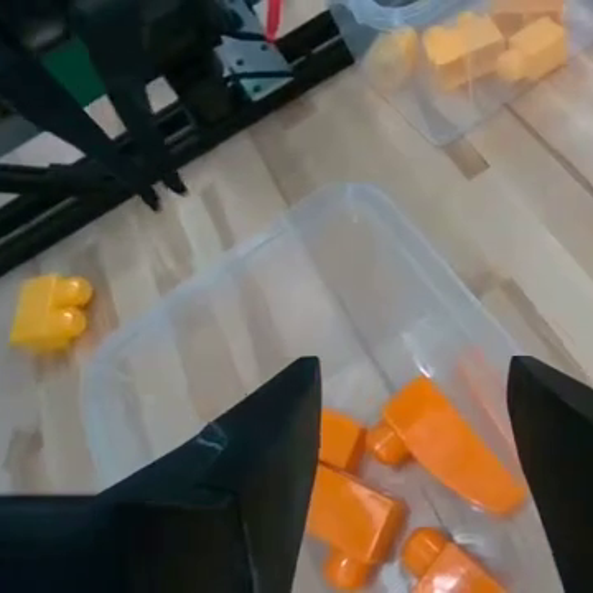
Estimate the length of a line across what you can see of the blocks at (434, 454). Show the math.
True size: about 8.3 cm
Edge pixels: (389, 402), (480, 506)
Apparent size = sqrt((480 - 389)^2 + (506 - 402)^2) = 138 px
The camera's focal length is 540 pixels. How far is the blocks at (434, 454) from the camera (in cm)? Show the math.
Depth = focal length * true size / apparent size = 540 * 8.3 / 138 = 32.5 cm
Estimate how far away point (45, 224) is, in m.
0.543
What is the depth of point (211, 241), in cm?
49.5
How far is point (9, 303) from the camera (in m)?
0.533
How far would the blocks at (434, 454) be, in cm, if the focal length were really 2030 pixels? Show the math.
Depth = focal length * true size / apparent size = 2030 * 8.3 / 138 = 122.1 cm
